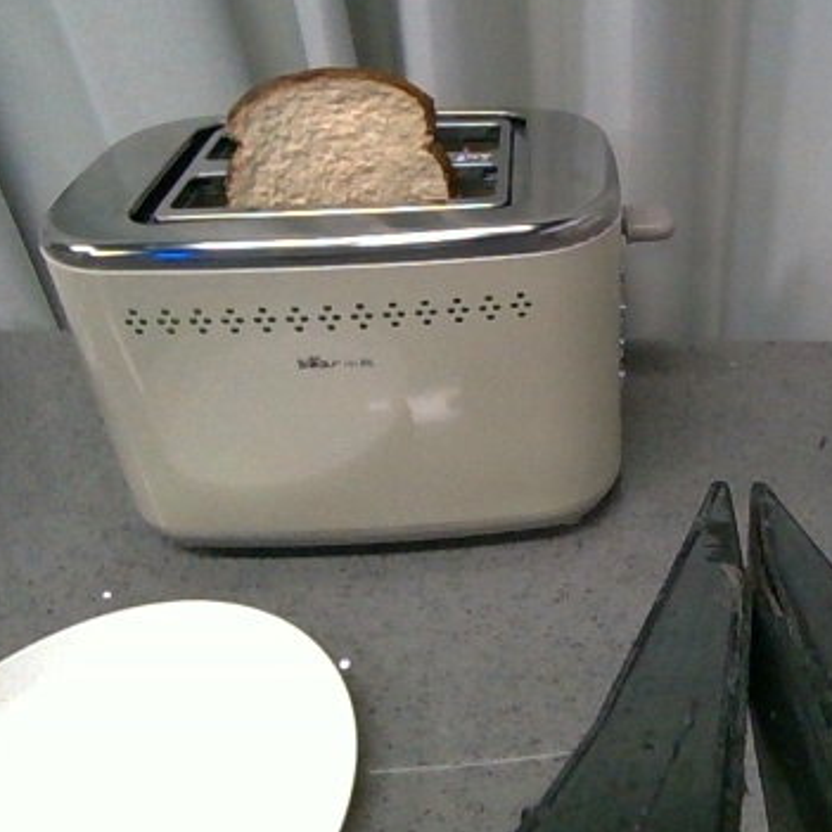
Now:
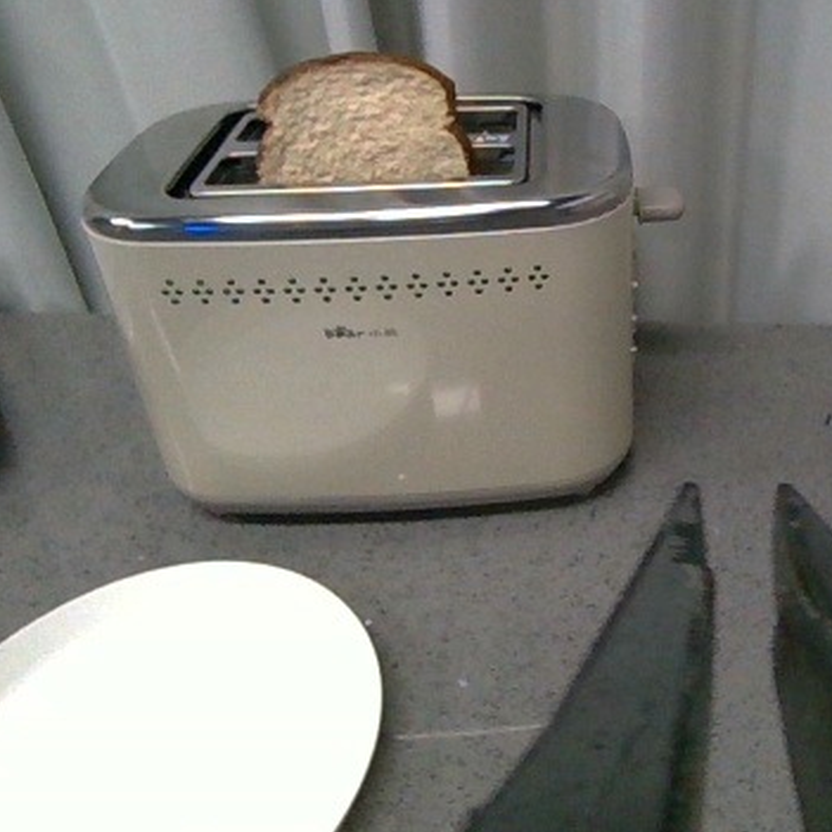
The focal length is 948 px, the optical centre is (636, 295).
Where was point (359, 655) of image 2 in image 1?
[332, 698]
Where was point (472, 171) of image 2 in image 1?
[453, 193]
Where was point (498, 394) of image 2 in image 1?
[481, 425]
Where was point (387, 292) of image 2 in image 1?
[362, 321]
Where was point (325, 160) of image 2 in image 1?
[298, 180]
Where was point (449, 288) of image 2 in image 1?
[427, 316]
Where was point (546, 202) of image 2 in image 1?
[529, 227]
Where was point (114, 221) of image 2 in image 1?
[75, 248]
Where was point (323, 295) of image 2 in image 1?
[295, 324]
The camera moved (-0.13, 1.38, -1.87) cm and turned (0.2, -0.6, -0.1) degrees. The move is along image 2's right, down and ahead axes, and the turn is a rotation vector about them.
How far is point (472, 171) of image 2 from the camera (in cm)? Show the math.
In image 1: (453, 193)
Lens distortion: small
With the camera's turn undone = (453, 193) rotated by (-0.2, 0.6, 0.1) degrees = (464, 196)
Disparity in y = 196 - 171 = 25 px
Pixels from centre = 196 - 295 = -99 px
Depth = (focal length × move down - pixels from centre × move ahead) / disparity = (948 × 1.38 - (-99) × (-1.87)) / 25 = (1308.24 - 185.13) / 25 = 1123.11 / 25 = 44.9 cm
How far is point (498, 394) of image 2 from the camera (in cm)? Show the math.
In image 1: (481, 425)
Lens distortion: small
With the camera's turn undone = (481, 425) rotated by (-0.2, 0.6, 0.1) degrees = (491, 428)
Disparity in y = 428 - 394 = 34 px
Pixels from centre = 428 - 295 = 133 px
Depth = (focal length × move down - pixels from centre × move ahead) / disparity = (948 × 1.38 - 133 × (-1.87)) / 34 = (1308.24 - (-248.71)) / 34 = 1556.95 / 34 = 45.8 cm
